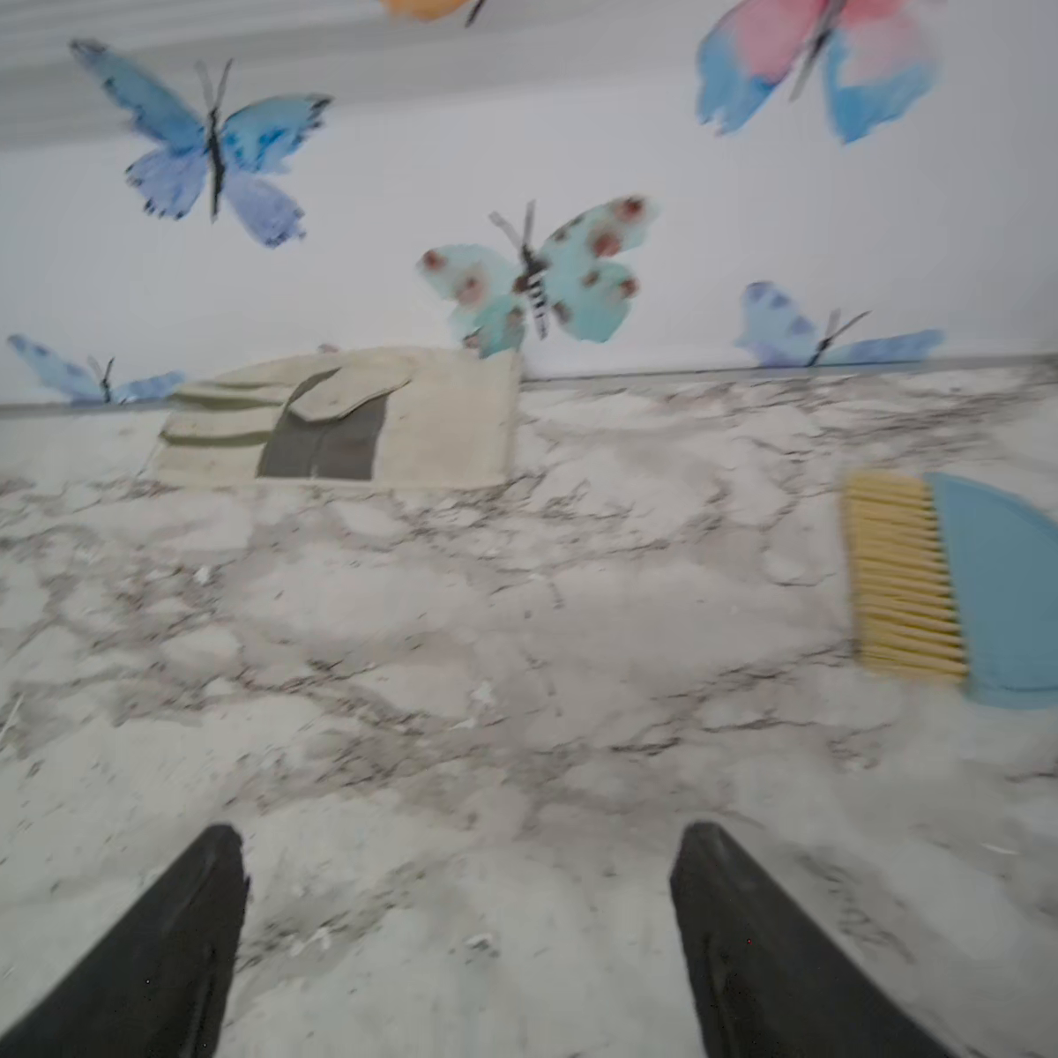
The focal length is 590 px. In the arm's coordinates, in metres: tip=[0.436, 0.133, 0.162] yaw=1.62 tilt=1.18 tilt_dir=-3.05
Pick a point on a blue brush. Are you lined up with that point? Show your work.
Blue brush: pixel (969, 586)
Where the gripper would land if lowered straight down: (494, 984)
Error right in the image ≈ 0.227 m
Error up in the image ≈ 0.138 m
Image right, in the arm's axes = (cos(yaw), sin(yaw)) = (cos(1.62), sin(1.62)) = (-0.049, 0.999)
Image up, in the arm's axes = (-sin(yaw), cos(yaw)) = (-0.999, -0.049)
Move = error right * image right + error up * image up = 0.227 * (-0.049, 0.999) + 0.138 * (-0.999, -0.049) = (-0.149, 0.220) m
Goal = tip + move = (0.436, 0.133) + (-0.149, 0.220) = (0.287, 0.353) m
Distance to move = sqrt((-0.149)^2 + 0.220^2) = 0.266 m
Lined up (within 0.02 m)? 0.266 >= 0.02, so no
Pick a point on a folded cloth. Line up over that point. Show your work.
Folded cloth: pixel (354, 421)
Where the gripper would land if lowered straight down: (494, 984)
Error right in the image ≈ -0.083 m
Error up in the image ≈ 0.299 m
Image right, in the arm's axes = (cos(yaw), sin(yaw)) = (cos(1.62), sin(1.62)) = (-0.049, 0.999)
Image up, in the arm's axes = (-sin(yaw), cos(yaw)) = (-0.999, -0.049)
Move = error right * image right + error up * image up = -0.083 * (-0.049, 0.999) + 0.299 * (-0.999, -0.049) = (-0.295, -0.098) m
Goal = tip + move = (0.436, 0.133) + (-0.295, -0.098) = (0.141, 0.035) m
Distance to move = sqrt((-0.295)^2 + (-0.098)^2) = 0.311 m
Lined up to begin with (within 0.02 m)? 0.311 >= 0.02, so no
